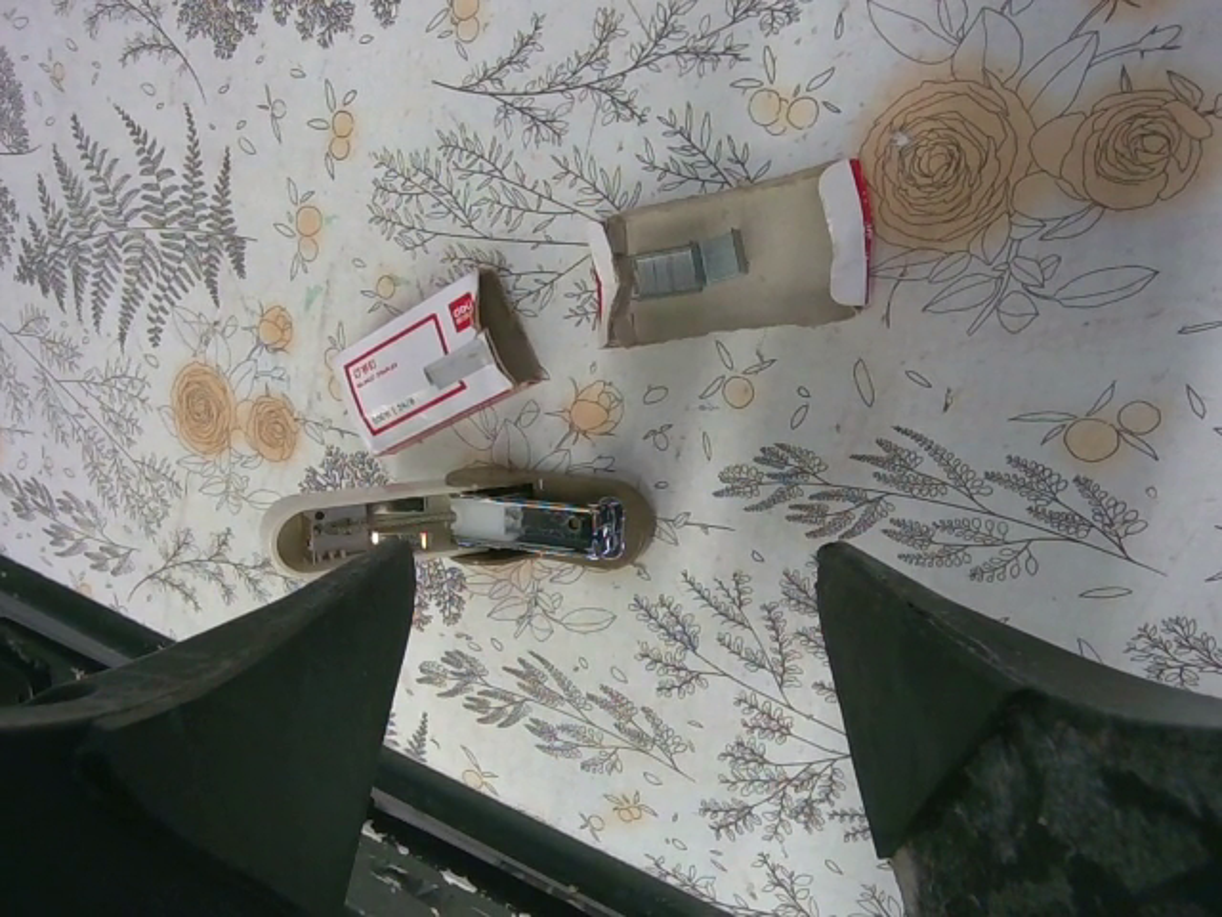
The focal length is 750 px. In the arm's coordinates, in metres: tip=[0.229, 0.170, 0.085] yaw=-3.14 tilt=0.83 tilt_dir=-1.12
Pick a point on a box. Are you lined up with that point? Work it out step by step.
Box: pixel (455, 354)
Spot straight below the gripper: (733, 493)
Error right in the picture ≈ -0.084 m
Error up in the picture ≈ 0.041 m
Picture right, in the arm's axes = (cos(yaw), sin(yaw)) = (cos(-3.14), sin(-3.14)) = (-1.000, -0.002)
Picture up, in the arm's axes = (-sin(yaw), cos(yaw)) = (0.002, -1.000)
Move = error right × picture right + error up × picture up = -0.084 × (-1.000, -0.002) + 0.041 × (0.002, -1.000) = (0.084, -0.041) m
Goal = tip + move = (0.229, 0.170) + (0.084, -0.041) = (0.313, 0.129) m
Length of the move = √(0.084² + (-0.041)²) = 0.093 m
Lined up (within 0.02 m)? 0.093 ≥ 0.02, so no
